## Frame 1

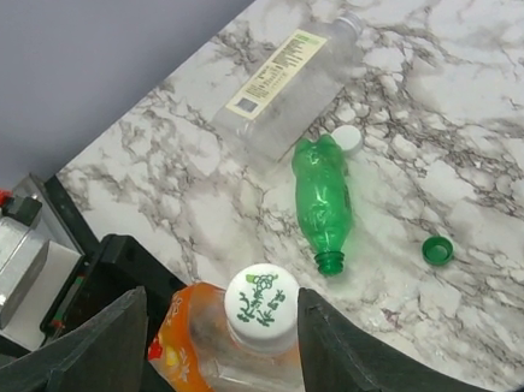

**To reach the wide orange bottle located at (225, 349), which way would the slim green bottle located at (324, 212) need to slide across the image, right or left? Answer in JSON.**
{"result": "left"}

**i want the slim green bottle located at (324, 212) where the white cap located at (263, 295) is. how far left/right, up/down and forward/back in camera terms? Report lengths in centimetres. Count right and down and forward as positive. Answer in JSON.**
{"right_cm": -8, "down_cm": 5, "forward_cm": -33}

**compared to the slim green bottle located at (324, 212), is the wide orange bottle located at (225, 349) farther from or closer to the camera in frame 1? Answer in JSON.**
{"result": "closer"}

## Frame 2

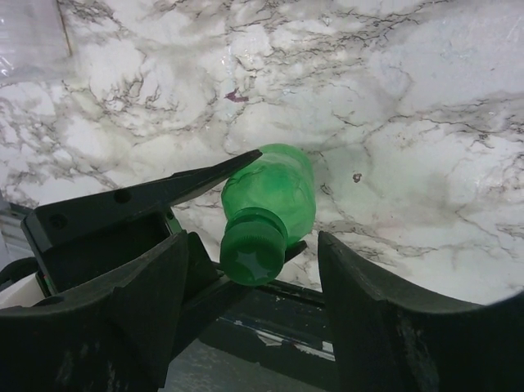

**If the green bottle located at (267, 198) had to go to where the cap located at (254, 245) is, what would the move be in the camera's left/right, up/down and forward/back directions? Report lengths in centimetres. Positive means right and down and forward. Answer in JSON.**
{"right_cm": -1, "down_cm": 2, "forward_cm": -4}

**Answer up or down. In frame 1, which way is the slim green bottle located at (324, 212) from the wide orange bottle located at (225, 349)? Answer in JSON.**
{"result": "up"}

